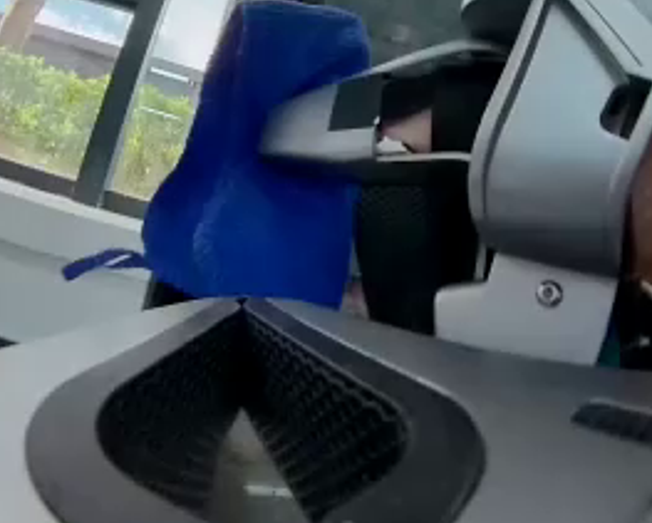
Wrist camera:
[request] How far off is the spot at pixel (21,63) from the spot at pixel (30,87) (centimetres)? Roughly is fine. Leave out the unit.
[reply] 9
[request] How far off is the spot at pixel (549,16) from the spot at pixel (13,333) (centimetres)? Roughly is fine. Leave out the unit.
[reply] 90
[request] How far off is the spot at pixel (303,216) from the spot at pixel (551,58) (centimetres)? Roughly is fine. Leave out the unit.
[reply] 11
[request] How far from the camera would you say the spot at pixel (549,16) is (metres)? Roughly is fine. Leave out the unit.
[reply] 0.07
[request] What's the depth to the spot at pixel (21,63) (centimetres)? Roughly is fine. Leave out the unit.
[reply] 77
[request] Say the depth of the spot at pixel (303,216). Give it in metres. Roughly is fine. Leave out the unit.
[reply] 0.16
